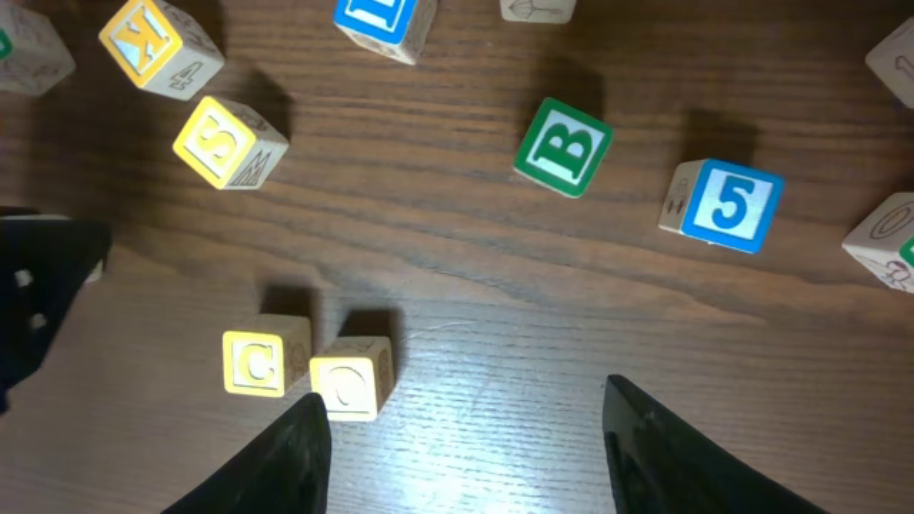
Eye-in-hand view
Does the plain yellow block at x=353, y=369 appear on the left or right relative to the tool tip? Left.
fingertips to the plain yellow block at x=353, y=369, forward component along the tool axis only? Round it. Roughly 9 cm.
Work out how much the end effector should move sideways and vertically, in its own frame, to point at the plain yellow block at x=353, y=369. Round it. 4 cm left, 6 cm down.
